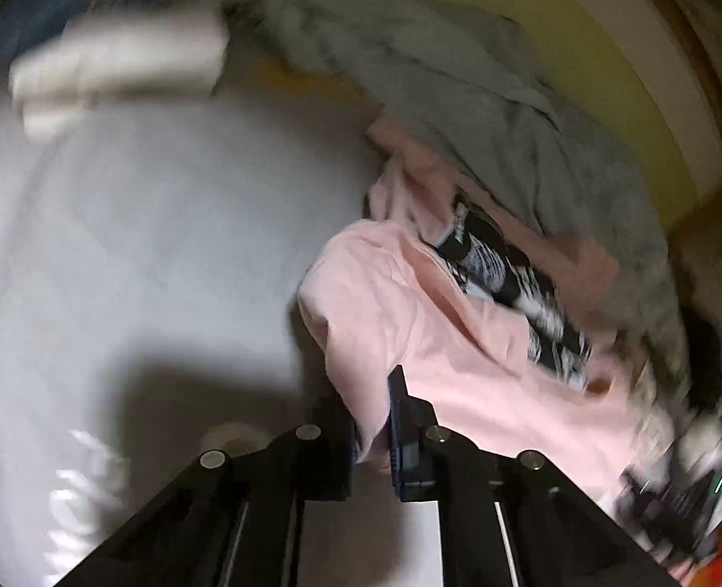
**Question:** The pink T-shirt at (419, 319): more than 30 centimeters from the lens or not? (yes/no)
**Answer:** No

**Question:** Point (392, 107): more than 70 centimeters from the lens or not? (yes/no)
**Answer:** No

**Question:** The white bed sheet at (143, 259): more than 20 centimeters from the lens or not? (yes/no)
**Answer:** No

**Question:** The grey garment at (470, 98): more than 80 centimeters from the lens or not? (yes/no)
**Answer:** No

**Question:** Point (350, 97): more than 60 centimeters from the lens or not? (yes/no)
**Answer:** No

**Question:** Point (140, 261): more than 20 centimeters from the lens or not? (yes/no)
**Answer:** No

